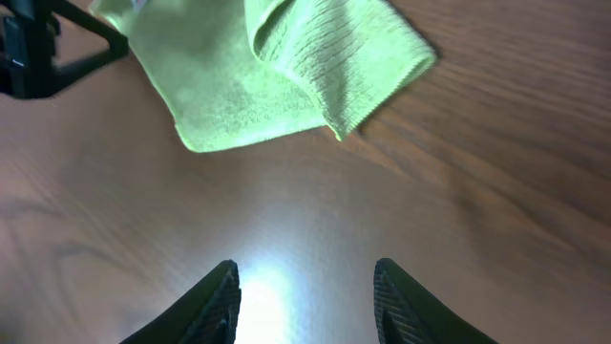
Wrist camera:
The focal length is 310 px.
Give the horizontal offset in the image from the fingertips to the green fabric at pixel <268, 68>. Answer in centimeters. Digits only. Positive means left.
+3.1
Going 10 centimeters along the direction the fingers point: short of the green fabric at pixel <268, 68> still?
yes
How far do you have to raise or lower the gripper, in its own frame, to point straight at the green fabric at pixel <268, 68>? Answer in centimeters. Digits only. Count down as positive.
-4.0
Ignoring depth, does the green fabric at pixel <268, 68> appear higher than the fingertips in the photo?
yes
